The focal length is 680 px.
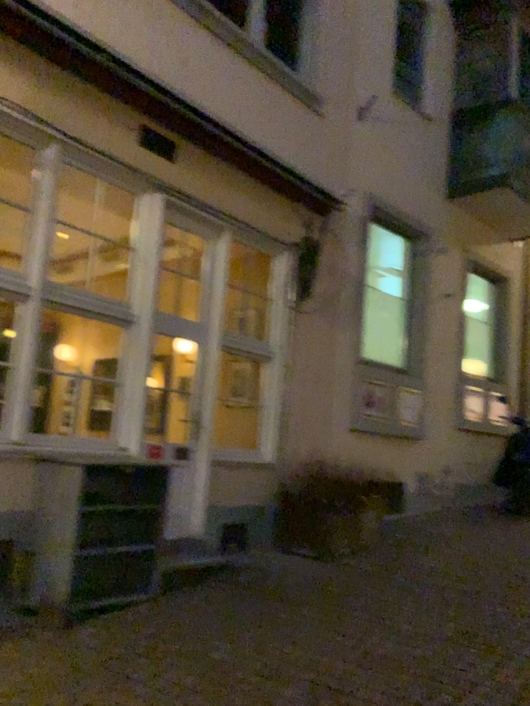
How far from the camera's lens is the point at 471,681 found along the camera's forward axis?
323cm

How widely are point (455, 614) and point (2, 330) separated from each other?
3291 millimetres

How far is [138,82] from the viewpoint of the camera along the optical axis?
4.54 m

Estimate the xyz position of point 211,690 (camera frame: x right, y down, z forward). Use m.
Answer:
(-0.24, 1.52, 3.03)

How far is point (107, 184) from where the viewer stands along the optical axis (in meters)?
4.83

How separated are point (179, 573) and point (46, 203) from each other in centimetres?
268

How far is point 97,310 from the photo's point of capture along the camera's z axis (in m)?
4.64

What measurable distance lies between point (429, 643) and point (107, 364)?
274 cm

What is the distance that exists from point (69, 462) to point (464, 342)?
2535 mm

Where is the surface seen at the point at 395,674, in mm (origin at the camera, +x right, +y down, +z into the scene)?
(631, 1564, 3270)

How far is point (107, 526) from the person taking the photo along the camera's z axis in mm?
4514

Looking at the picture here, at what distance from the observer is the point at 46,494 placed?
13.3 feet

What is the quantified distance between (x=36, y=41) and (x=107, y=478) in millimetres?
2775

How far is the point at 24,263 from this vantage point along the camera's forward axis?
4277 millimetres

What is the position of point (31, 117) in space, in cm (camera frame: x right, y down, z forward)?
(-145, -146, 419)

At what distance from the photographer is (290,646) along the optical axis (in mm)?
3594

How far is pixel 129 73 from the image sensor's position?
447cm
